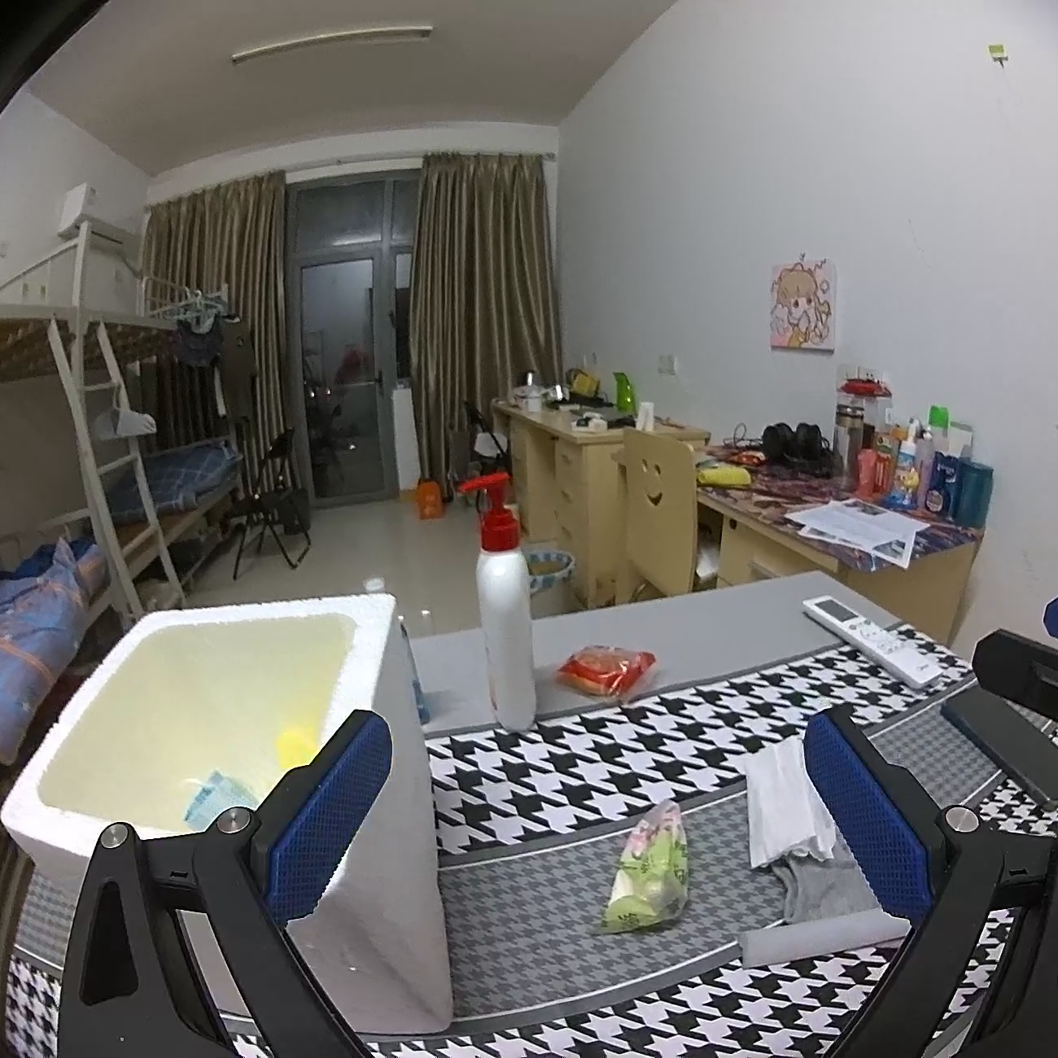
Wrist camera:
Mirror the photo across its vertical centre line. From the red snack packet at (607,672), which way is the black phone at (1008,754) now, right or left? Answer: left
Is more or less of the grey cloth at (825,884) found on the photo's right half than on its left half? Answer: more
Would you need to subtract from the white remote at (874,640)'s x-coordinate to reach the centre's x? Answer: yes
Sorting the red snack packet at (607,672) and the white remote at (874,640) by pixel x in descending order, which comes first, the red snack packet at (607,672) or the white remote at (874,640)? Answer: the white remote
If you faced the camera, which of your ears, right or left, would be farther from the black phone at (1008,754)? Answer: right
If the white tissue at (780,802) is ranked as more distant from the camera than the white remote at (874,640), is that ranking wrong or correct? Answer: wrong
